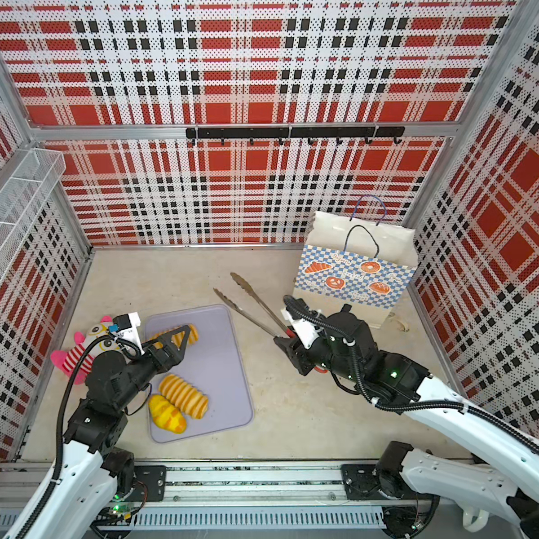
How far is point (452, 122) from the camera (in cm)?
90.6
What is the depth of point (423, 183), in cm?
105.6
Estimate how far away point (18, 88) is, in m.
0.84
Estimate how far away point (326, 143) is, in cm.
96.7
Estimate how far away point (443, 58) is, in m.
0.80
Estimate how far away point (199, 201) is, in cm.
113.2
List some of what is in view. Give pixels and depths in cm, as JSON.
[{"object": "aluminium base rail", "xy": [203, 500], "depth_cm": 73.9}]
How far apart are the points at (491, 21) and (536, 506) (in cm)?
94.8
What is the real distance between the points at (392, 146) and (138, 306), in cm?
92.2
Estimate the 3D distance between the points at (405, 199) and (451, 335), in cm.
46.4
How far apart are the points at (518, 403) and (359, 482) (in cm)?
41.5
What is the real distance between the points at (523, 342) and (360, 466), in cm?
46.8
